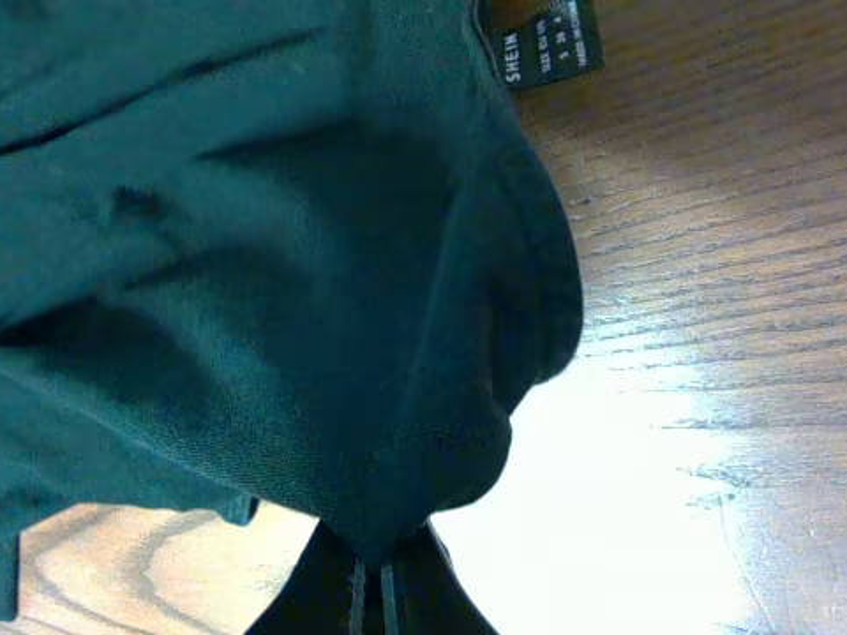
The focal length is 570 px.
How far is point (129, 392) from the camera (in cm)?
23.7
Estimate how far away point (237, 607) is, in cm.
26.9
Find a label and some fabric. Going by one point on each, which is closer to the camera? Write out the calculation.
Label: pixel (549, 50), depth ≈ 16.3 cm
Fabric: pixel (196, 270), depth ≈ 22.6 cm
Comparison: 16.3 < 22.6
Answer: label
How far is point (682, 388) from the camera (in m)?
0.17
